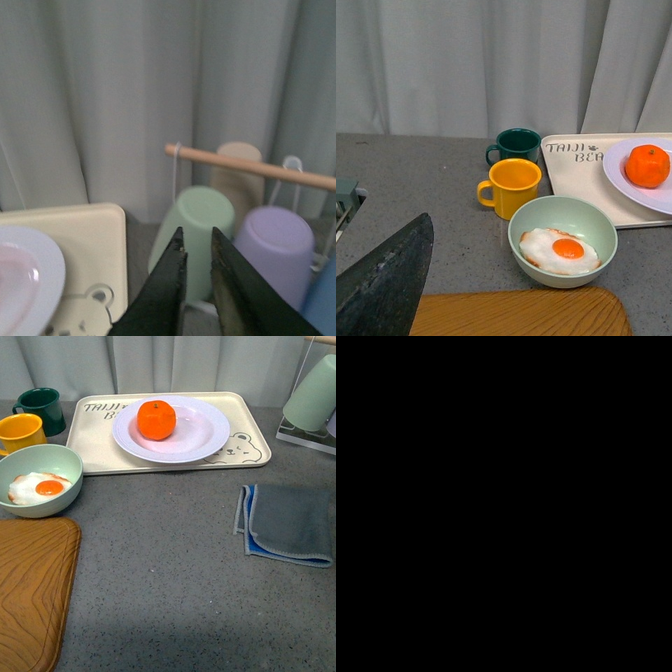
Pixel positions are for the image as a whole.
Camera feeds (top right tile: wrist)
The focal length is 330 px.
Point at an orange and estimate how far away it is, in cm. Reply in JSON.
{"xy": [646, 166], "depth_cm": 54.2}
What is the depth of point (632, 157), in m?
0.56
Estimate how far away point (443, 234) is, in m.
0.47
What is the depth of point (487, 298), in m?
0.37
